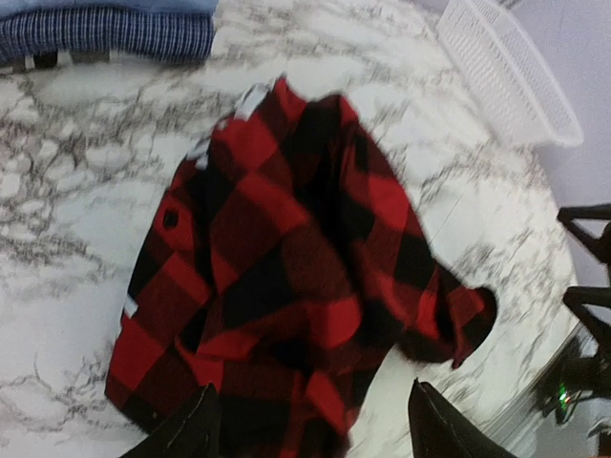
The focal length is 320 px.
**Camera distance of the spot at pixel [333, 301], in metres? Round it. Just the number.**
0.15

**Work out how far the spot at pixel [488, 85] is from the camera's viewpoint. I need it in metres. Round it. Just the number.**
0.45

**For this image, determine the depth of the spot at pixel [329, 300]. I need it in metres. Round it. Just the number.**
0.15

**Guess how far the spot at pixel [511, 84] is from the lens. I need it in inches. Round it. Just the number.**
16

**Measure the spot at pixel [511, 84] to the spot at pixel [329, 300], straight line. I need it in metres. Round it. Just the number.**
0.48

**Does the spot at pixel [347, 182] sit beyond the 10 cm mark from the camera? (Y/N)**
Y

